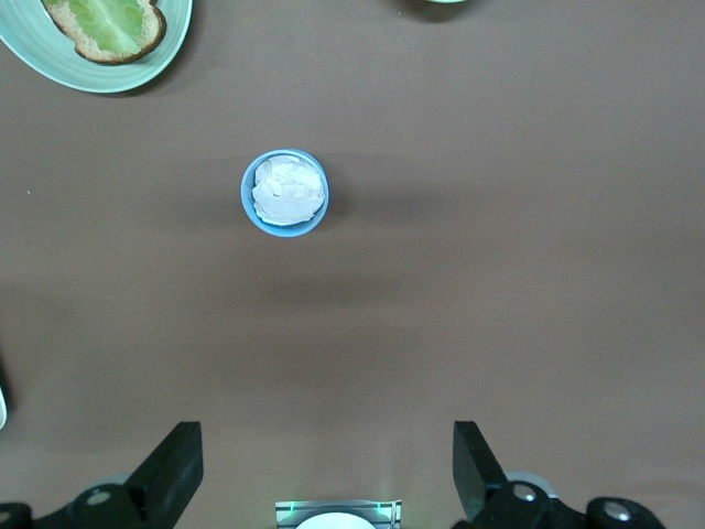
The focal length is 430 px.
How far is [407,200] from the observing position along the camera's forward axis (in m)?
0.495

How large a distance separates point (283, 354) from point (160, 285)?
176 millimetres

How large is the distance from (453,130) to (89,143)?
397 millimetres

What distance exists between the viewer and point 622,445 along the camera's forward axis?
25.11 inches

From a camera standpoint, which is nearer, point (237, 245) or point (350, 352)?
point (237, 245)

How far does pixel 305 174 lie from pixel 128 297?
28.7cm

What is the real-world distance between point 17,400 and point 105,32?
0.493 metres

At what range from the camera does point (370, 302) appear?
1.767 ft

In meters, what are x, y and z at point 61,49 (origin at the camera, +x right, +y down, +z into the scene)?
(-0.290, -0.217, 0.417)

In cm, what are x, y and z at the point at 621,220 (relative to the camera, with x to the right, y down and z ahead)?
(32.2, -5.9, 51.3)

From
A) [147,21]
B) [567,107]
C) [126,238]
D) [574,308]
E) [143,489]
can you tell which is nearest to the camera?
[143,489]

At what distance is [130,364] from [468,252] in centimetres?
45.9

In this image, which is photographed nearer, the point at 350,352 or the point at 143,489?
the point at 143,489

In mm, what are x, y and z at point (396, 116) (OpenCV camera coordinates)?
(43, -166, 462)

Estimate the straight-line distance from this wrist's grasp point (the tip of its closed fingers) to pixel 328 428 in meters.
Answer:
0.471

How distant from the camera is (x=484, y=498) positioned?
0.114m

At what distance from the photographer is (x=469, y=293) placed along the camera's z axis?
0.539m

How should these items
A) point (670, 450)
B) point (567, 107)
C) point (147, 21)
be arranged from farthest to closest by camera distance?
point (670, 450) → point (567, 107) → point (147, 21)

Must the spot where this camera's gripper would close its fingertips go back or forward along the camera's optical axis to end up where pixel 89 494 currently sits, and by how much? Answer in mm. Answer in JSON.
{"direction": "back", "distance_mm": 61}

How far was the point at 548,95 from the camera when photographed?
18.13 inches

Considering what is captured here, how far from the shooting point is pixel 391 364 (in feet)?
1.876

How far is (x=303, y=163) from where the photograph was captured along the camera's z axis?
399 mm

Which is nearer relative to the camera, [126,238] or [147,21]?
[147,21]

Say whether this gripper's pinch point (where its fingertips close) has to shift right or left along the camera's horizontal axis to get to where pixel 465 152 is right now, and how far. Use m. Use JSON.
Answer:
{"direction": "right", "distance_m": 0.133}

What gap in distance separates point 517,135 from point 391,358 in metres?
0.314

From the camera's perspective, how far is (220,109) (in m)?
0.453

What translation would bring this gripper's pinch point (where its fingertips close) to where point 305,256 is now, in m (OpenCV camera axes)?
(-0.050, -0.078, 0.350)
